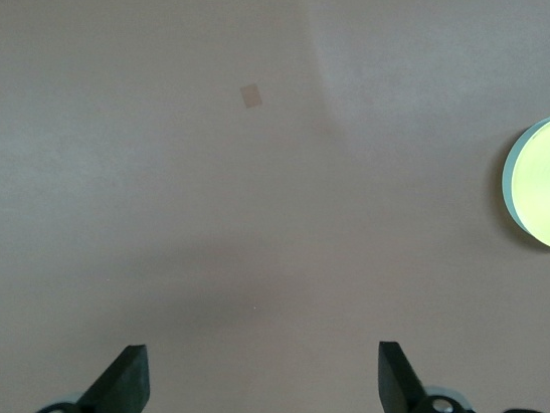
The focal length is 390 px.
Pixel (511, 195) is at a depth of 50.4 cm.
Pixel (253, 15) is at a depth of 52.4 cm.
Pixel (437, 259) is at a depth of 54.6 cm.
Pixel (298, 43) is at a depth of 52.4 cm.
